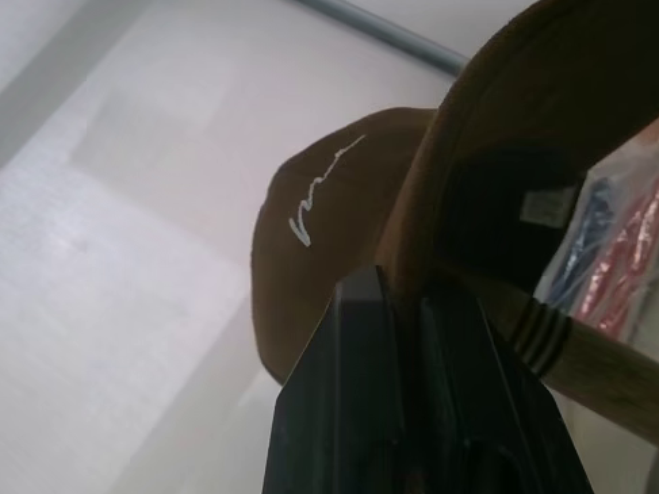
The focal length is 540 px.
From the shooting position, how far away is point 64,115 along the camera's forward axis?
0.800m

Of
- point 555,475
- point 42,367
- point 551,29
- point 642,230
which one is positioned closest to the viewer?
point 555,475

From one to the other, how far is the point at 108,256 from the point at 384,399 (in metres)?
0.735

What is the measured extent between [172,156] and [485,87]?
2.462 ft

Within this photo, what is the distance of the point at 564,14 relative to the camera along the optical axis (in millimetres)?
83

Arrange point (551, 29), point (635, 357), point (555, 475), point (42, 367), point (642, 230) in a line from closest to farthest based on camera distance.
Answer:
1. point (555, 475)
2. point (551, 29)
3. point (635, 357)
4. point (642, 230)
5. point (42, 367)

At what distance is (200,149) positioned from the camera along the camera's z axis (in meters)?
0.784

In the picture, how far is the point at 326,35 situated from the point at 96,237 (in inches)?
18.02

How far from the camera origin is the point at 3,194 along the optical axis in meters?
0.762

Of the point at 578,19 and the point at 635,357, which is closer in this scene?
the point at 578,19

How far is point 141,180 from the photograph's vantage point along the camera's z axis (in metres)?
0.768

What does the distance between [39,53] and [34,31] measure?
0.042m

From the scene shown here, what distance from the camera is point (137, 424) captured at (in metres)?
0.661

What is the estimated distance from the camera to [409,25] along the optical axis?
866 millimetres

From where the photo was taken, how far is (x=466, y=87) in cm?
8.1

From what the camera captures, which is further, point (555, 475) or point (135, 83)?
point (135, 83)

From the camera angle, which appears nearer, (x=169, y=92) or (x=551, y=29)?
(x=551, y=29)

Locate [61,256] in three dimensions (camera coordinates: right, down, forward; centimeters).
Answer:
(-36.2, 1.3, 73.4)

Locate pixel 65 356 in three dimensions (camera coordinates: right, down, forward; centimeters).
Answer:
(-33.5, 14.0, 69.0)

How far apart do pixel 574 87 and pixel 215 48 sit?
0.812 m

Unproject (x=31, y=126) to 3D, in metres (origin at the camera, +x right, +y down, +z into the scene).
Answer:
(-0.439, -0.178, 0.794)

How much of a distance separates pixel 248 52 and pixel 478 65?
81.1cm

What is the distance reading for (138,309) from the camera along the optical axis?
708mm
